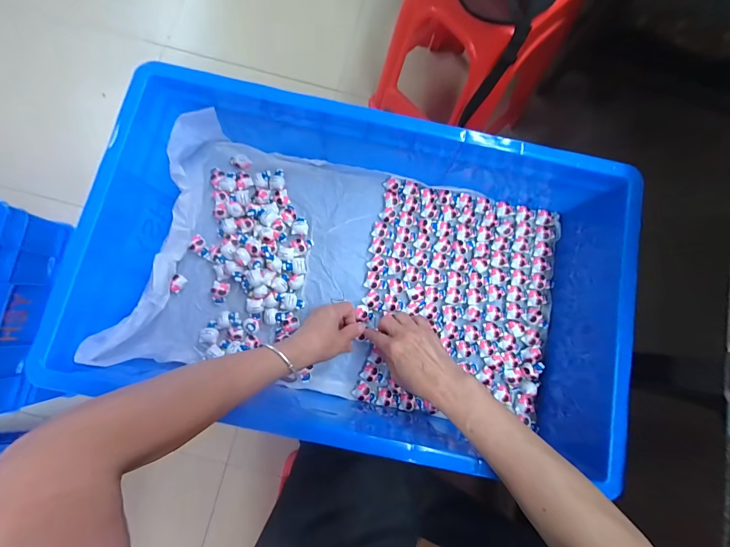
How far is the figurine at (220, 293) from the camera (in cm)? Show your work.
Opposite edges: (218, 280), (218, 303)
Real size ~ 3.4 cm
Size in the image = 303 - 280 = 23 px
Focal length ~ 320 px
Depth = focal length * real size / size in the image = 320 * 3.4 / 23 = 47.3 cm
